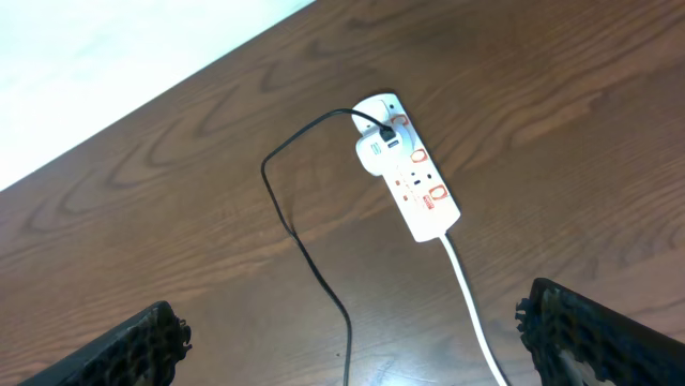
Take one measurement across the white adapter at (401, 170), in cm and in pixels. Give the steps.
Physical size ≈ 20.7 cm
Edge pixels: (364, 101), (438, 237)
Apparent size = √((438 − 364)² + (237 − 101)²) = 155 px
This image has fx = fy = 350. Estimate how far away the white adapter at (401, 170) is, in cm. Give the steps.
Distance from the camera = focal length × physical size ÷ apparent size = 350 × 20.7 ÷ 155 = 46.7 cm
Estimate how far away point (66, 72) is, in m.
0.501
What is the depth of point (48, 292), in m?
0.604
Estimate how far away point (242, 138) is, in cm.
55.2
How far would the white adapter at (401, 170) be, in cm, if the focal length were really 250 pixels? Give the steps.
Distance from the camera = focal length × physical size ÷ apparent size = 250 × 20.7 ÷ 155 = 33.4 cm
